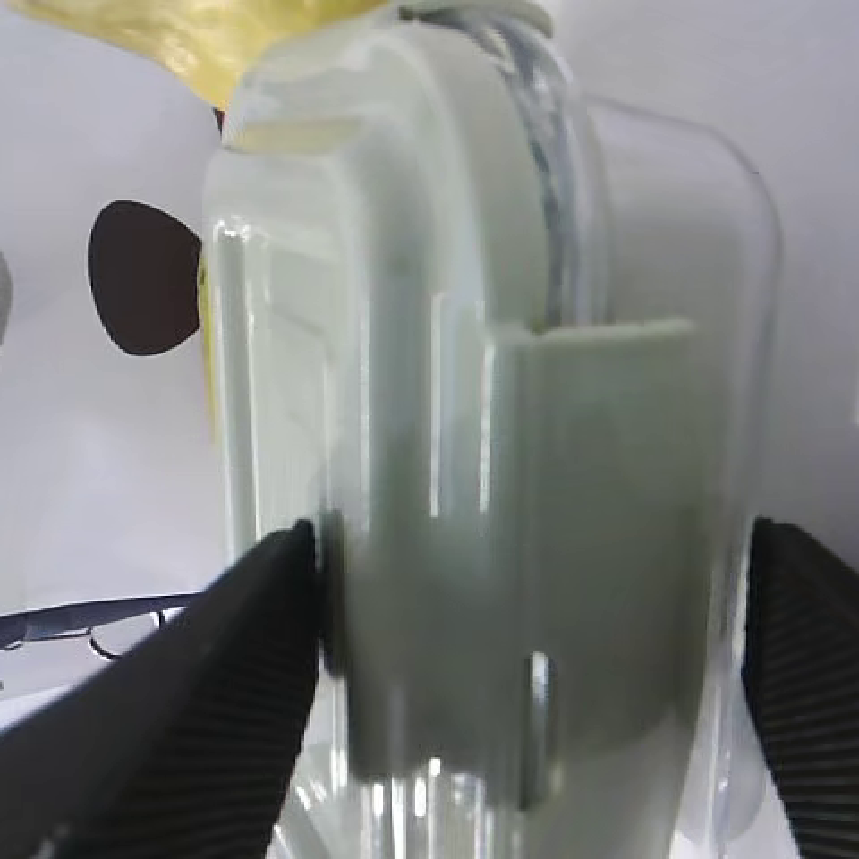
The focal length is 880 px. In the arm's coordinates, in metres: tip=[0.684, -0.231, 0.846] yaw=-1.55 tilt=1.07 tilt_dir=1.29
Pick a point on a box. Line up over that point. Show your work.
Box: pixel (496, 448)
Going straight down, the gripper lands at: (528, 580)
Gap right in the image ≈ 0.029 m (measured in the arm's xy plane; from this camera angle, the point appears left of the landing spot)
Gap up in the image ≈ 0.026 m
Image right, in the arm's axes = (cos(yaw), sin(yaw)) = (cos(-1.55), sin(-1.55)) = (0.021, -1.000)
Image up, in the arm's axes = (-sin(yaw), cos(yaw)) = (1.000, 0.021)
Move = gap right × image right + gap up × image up = 0.029 × (0.021, -1.000) + 0.026 × (1.000, 0.021) = (0.027, -0.028) m
Target = tip + move = (0.684, -0.231) + (0.027, -0.028) = (0.711, -0.259) m
Distance to move = √(0.027² + (-0.028)²) = 0.039 m
Already lined up (within 0.02 m)? 0.039 ≥ 0.02, so no
